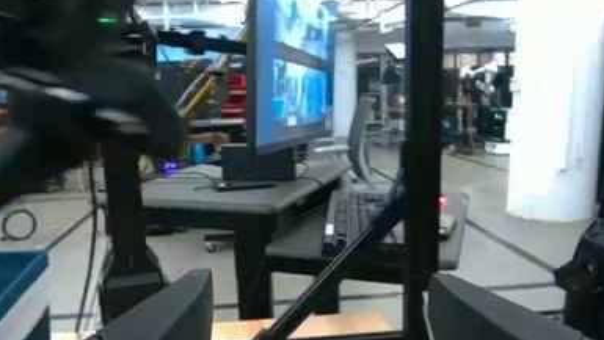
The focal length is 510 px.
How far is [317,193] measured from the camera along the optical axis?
1193mm

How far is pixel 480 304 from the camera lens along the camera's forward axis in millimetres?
88

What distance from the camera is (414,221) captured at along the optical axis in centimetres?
61.5

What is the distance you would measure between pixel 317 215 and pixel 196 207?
28.8 centimetres

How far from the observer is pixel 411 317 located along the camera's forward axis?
24.68 inches

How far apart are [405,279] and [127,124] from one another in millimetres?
466

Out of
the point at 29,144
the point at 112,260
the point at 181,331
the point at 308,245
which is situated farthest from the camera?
the point at 308,245

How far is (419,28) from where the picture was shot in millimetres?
578

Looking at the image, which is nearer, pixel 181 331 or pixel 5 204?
pixel 181 331

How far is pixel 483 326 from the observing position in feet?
0.274

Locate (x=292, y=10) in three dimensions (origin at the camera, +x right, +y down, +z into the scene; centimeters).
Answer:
(-2.2, -33.7, 110.0)

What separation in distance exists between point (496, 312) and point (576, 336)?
0.013m

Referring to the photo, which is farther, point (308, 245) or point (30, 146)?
point (308, 245)

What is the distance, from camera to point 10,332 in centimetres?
26.5

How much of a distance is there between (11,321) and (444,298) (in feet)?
0.850

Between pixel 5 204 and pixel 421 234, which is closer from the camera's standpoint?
pixel 5 204

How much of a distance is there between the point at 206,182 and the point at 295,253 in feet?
1.187

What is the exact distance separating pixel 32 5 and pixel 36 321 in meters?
0.194

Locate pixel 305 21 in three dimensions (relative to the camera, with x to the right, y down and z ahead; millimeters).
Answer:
(5, -345, 1208)

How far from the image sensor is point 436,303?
0.338 feet

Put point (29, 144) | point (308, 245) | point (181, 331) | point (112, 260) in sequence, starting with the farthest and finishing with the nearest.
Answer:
point (308, 245), point (112, 260), point (29, 144), point (181, 331)

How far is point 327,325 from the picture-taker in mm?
757

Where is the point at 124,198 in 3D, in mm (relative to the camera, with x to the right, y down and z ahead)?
(-198, 32, 555)
